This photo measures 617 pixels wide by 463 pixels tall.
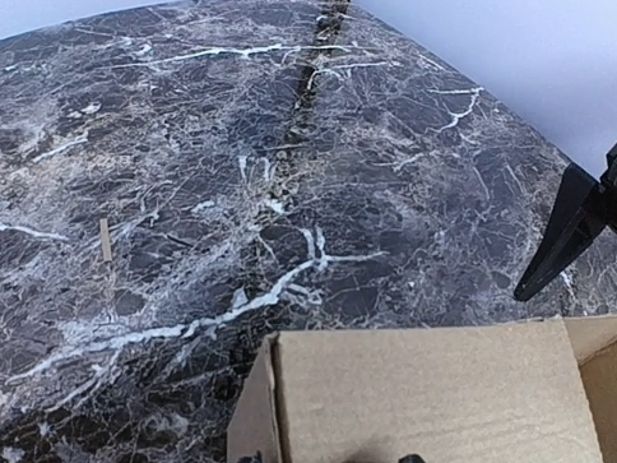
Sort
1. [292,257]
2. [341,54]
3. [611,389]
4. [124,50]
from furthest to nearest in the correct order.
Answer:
[341,54]
[124,50]
[292,257]
[611,389]

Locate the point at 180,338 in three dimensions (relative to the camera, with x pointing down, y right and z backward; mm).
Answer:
(53, -64, -206)

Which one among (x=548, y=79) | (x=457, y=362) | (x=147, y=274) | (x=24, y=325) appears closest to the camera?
(x=457, y=362)

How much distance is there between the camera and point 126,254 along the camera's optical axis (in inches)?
9.01

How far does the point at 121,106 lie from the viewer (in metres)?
0.31

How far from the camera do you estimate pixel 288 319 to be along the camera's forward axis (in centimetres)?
23.1

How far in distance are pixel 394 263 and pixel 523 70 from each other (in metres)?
0.42

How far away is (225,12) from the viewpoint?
1.529 feet

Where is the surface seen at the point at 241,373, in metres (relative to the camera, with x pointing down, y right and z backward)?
(0.068, -0.033, -0.204)

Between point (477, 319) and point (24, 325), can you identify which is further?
point (477, 319)

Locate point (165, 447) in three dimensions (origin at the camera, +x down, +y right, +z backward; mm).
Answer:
(94, -64, -170)

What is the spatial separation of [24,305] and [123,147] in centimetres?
13.2

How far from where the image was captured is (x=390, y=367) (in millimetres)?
107

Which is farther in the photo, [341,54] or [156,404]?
[341,54]

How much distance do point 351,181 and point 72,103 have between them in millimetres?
225

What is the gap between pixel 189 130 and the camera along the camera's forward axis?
309mm

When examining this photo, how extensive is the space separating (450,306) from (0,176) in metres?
0.30

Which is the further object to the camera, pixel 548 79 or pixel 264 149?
pixel 548 79

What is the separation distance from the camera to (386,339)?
0.11 metres

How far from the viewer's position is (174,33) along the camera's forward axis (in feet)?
1.32

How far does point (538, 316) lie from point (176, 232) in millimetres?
254

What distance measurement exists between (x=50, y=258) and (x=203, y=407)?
0.385 feet

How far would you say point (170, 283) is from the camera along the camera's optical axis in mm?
224
